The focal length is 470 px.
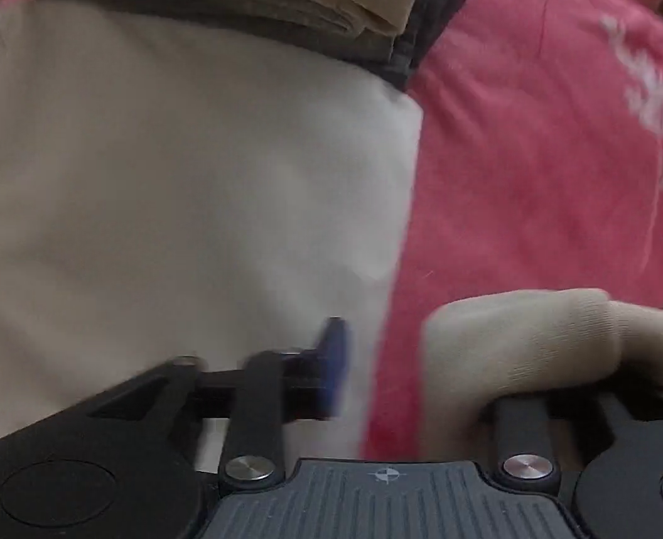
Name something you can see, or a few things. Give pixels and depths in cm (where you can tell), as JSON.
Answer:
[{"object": "red shirt", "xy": [564, 135], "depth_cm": 29.9}, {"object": "white cloth", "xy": [156, 184], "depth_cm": 18.6}, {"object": "ribbed beige cuff", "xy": [520, 342]}]

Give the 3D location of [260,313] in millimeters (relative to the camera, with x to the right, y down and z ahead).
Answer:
(-28, 17, 186)

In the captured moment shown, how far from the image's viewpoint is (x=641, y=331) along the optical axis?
0.081 meters

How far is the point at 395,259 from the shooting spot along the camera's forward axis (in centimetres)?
22.6

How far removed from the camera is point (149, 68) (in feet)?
0.636

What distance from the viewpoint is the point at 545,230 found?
276 millimetres

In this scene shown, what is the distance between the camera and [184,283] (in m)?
0.182

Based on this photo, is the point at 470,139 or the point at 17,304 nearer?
the point at 17,304

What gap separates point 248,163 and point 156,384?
12.5cm

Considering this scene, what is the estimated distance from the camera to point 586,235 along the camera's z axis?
281 mm

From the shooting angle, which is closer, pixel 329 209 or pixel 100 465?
pixel 100 465

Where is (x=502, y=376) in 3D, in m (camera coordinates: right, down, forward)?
(0.033, 0.022, 0.086)

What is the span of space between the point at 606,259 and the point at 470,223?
0.105 meters

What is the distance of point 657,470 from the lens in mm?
54

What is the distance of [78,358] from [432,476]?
158mm

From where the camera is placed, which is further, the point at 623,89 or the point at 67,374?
the point at 623,89

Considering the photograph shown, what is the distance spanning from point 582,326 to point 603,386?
1.4 cm

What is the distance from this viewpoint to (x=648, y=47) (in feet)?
1.168
